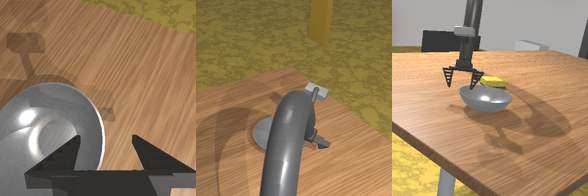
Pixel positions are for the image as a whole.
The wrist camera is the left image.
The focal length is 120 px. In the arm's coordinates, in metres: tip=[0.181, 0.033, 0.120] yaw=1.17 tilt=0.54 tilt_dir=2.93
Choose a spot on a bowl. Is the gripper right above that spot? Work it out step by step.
Bowl: pixel (45, 132)
Going straight down, the gripper lands at: (107, 138)
Offset right in the image: about -0.112 m
Offset up in the image: about 0.010 m
Image right, in the arm's axes = (cos(yaw), sin(yaw)) = (cos(1.17), sin(1.17)) = (0.390, 0.921)
Image up, in the arm's axes = (-sin(yaw), cos(yaw)) = (-0.921, 0.390)
Move = offset right * image right + offset up * image up = -0.112 * (0.390, 0.921) + 0.010 * (-0.921, 0.390) = (-0.053, -0.099) m
Target = tip + move = (0.181, 0.033) + (-0.053, -0.099) = (0.128, -0.066) m
Length of the move = sqrt((-0.053)^2 + (-0.099)^2) = 0.112 m
Lined up (within 0.02 m)? 0.112 >= 0.02, so no
